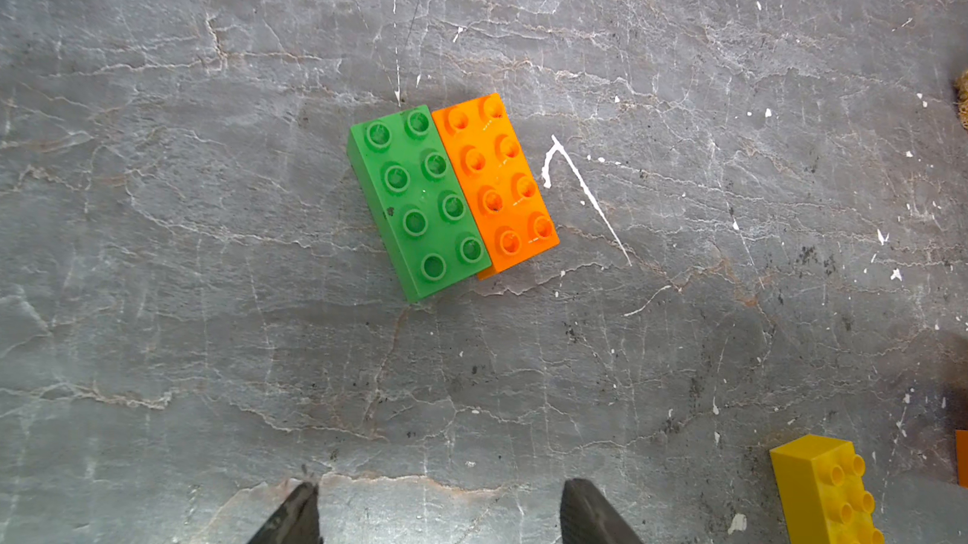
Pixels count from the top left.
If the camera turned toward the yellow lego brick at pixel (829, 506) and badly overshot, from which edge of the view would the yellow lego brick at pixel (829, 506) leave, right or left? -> left
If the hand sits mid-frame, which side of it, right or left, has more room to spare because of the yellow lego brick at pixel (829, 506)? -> left
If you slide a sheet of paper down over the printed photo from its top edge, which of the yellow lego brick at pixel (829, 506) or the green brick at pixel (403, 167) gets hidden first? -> the green brick
